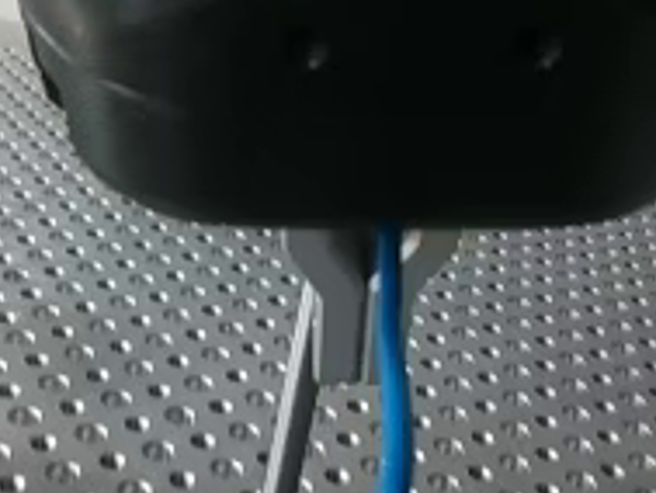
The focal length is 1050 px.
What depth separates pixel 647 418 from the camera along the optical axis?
0.358m

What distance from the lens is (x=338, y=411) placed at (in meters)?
0.325

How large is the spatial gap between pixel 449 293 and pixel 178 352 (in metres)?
0.129

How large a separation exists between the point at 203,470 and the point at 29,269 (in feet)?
0.425

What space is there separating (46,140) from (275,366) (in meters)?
0.215

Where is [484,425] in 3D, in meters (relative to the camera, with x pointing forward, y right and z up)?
(0.334, 0.049, -0.057)

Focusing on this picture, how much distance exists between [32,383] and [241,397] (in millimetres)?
63

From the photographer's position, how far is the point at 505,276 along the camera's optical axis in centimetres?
44.8

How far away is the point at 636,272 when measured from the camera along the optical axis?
0.478m

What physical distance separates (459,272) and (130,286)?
0.144 meters

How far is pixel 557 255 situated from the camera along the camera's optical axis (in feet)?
1.582

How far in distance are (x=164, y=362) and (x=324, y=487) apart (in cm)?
7.5

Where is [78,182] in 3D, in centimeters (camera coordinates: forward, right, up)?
(46.0, -11.0, 2.8)

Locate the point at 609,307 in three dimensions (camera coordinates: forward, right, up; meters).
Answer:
(0.437, 0.115, -0.025)

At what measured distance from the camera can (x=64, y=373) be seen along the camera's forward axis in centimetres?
31.8

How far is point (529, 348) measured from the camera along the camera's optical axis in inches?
15.42

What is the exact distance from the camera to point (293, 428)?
0.748 feet

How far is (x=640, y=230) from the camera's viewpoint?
532 millimetres
